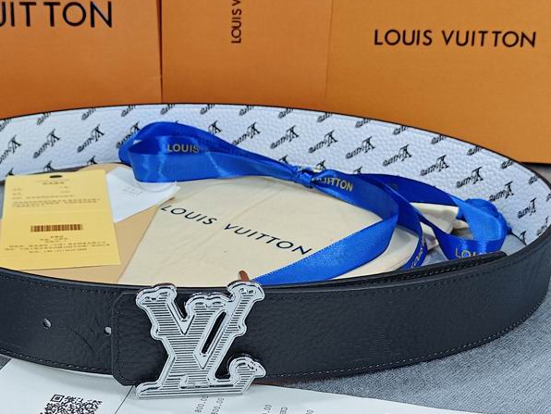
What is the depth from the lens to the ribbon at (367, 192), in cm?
48.2
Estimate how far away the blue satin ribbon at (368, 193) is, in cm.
48.2
